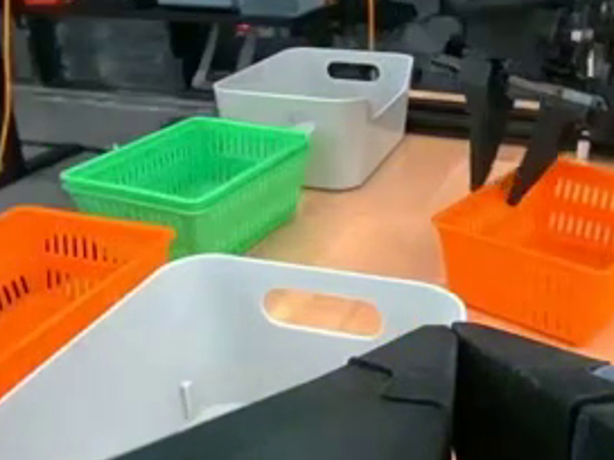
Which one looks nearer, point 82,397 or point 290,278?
point 82,397

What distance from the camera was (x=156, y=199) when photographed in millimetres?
467

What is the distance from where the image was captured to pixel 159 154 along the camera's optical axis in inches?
22.51

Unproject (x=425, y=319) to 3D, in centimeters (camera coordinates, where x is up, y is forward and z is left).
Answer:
(-4.0, 32.2, -5.3)

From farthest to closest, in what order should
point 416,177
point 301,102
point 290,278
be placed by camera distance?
point 416,177, point 301,102, point 290,278

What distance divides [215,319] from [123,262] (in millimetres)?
113

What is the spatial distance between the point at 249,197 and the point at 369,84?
0.28 metres

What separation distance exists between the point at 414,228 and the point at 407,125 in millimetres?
243

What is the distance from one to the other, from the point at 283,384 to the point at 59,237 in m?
0.19

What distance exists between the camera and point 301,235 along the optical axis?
0.56 meters

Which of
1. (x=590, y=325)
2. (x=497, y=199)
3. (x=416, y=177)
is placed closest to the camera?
(x=590, y=325)

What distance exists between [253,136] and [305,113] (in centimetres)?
4.7

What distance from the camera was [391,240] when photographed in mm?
543

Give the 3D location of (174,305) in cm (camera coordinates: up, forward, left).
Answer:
(-3.4, 33.4, 5.8)

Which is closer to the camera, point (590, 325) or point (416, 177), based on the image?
point (590, 325)

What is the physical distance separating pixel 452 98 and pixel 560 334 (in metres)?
0.43

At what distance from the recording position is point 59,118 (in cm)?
289.2

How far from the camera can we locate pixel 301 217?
0.59 metres

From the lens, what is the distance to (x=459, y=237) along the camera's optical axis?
1.414 ft

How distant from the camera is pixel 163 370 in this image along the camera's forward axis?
334 mm

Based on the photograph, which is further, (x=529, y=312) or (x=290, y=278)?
(x=529, y=312)

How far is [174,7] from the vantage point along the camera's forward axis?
186.4 cm

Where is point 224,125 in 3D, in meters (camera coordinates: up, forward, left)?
(0.084, 0.597, 0.064)
